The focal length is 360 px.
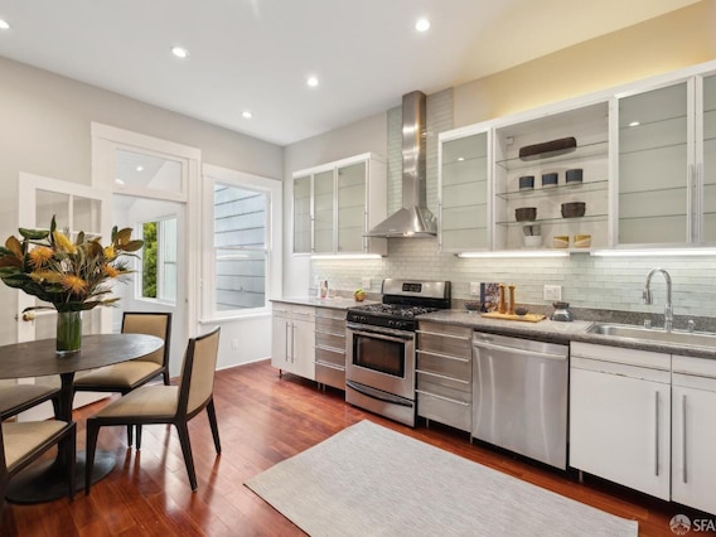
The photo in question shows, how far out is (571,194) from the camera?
2.90 metres

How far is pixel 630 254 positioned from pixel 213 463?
330cm

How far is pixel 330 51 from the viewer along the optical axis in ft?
9.73

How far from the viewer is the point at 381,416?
326 cm

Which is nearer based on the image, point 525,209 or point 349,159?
point 525,209

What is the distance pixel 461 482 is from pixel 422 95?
350cm

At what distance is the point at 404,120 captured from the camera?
3.79m

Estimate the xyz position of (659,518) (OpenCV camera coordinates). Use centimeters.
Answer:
(167, 138, 200)

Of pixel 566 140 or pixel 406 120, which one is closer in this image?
pixel 566 140

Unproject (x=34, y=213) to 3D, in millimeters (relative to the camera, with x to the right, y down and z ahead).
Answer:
(-2713, -460, 2929)

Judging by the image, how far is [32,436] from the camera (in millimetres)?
1753

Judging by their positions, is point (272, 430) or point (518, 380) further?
point (272, 430)

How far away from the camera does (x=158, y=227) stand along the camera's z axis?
529cm

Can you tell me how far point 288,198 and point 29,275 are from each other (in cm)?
348

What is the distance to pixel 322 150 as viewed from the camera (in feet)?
15.7

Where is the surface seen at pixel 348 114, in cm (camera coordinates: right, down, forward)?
(-12, -184, 422)

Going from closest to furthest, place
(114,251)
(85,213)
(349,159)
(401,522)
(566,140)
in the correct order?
(401,522) → (114,251) → (566,140) → (85,213) → (349,159)

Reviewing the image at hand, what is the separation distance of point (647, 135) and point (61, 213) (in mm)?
4655

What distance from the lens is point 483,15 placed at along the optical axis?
2.55m

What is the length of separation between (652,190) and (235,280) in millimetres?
4513

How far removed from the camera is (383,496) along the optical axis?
212cm

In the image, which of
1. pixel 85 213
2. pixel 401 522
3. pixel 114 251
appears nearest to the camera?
pixel 401 522

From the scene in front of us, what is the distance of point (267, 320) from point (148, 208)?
2498 millimetres
